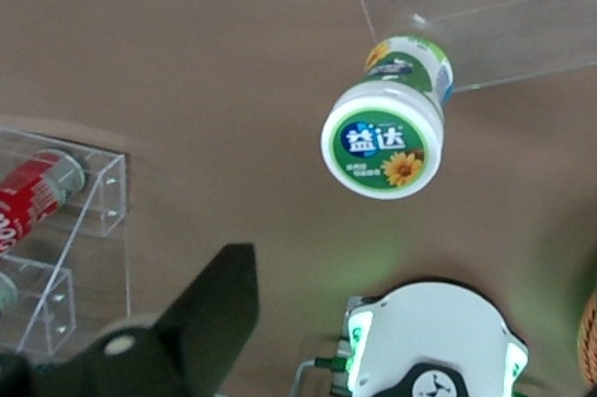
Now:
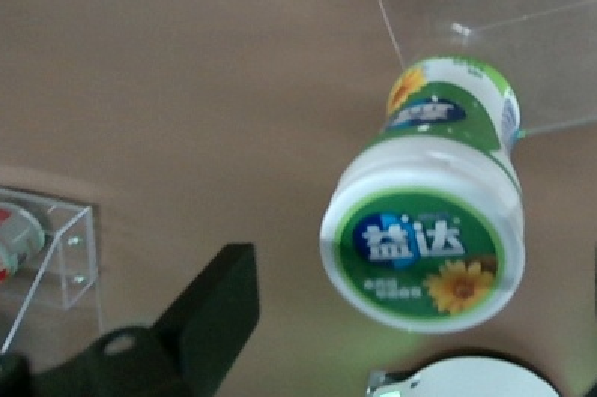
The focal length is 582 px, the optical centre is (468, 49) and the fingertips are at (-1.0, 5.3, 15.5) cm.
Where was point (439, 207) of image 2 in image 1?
[390, 119]
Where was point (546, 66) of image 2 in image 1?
[471, 44]
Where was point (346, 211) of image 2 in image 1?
[336, 121]
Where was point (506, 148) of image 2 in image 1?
[438, 94]
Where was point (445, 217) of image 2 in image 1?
[394, 125]
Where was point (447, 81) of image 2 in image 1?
[403, 52]
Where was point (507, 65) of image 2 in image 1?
[445, 43]
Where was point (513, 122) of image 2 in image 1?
[447, 81]
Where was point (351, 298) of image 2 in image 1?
[339, 176]
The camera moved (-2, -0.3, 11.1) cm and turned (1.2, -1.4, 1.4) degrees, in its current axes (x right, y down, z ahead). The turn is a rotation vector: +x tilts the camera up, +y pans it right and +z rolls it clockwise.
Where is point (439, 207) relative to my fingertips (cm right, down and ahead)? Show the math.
Same point in image 1: (390, 119)
Lens distortion: small
Corrected for the turn = (390, 119) rotated by (-1.2, 1.4, -1.4) degrees = (406, 133)
Parallax in y = 133 - 207 = -74 px
Pixels from centre = 133 - 49 = 84 px
Depth = (focal length × move down - pixels from centre × move ahead) / parallax = (582 × (-0.3) - 84 × 11.1) / (-74) = (-174.6 - 932.4) / (-74) = -1107 / (-74) = 15.0 cm
Right of the camera = (x - centre x) × depth / focal length = (439 - 468) × 15.0 / 582 = -0.7 cm
Down from the camera = (y - centre y) × depth / focal length = (207 - 49) × 15.0 / 582 = 4.1 cm
Offset = (right, down, depth) - fingertips = (-0.7, 4.1, 15.0) - (-1.0, 5.3, 15.5) = (0.3, -1.2, -0.5) cm
Would closing now pinch that exact spot? maybe
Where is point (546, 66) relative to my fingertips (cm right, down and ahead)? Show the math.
Same point in image 1: (471, 44)
Lens distortion: small
Corrected for the turn = (471, 44) rotated by (-1.2, 1.4, -1.4) degrees = (485, 56)
Parallax in x = 485 - 546 = -61 px
Pixels from centre = 485 - 468 = 17 px
Depth = (focal length × move right - pixels from centre × move ahead) / parallax = (582 × (-2) - 17 × 11.1) / (-61) = (-1164 - 188.7) / (-61) = -1352.7 / (-61) = 22.2 cm
Right of the camera = (x - centre x) × depth / focal length = (546 - 468) × 22.2 / 582 = 3.0 cm
Down from the camera = (y - centre y) × depth / focal length = (66 - 49) × 22.2 / 582 = 0.6 cm
Offset = (right, down, depth) - fingertips = (3.0, 0.6, 22.2) - (-1.0, 5.3, 15.5) = (4.0, -4.7, 6.7) cm
Would closing now pinch that exact spot? no
